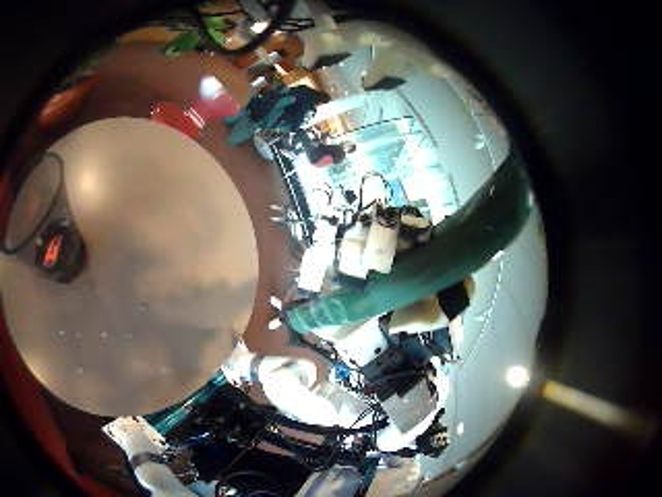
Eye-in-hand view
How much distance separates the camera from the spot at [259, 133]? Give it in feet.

Somewhere near 7.3 feet.

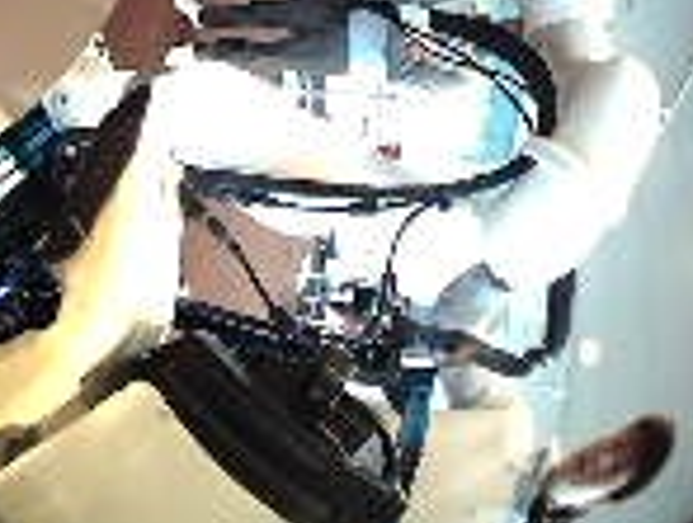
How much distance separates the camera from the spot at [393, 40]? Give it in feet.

Somewhere near 4.0 feet.

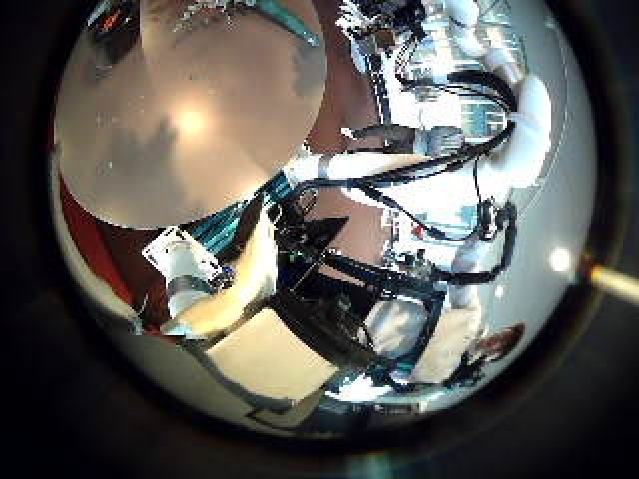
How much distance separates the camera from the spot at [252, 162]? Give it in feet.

Somewhere near 1.1 feet.

